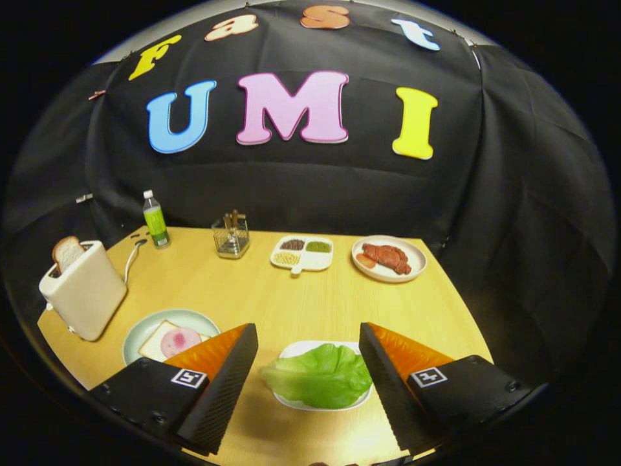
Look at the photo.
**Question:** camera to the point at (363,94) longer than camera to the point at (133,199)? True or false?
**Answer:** False

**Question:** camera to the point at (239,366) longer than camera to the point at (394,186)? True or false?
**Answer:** False

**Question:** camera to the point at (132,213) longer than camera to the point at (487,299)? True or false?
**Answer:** True

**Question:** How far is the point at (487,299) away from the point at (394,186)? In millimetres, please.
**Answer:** 638 millimetres

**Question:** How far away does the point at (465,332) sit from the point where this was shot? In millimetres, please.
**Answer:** 284 millimetres

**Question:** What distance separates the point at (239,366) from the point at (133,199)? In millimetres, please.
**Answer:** 1033 millimetres

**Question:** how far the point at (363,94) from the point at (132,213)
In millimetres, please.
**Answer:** 1111 millimetres

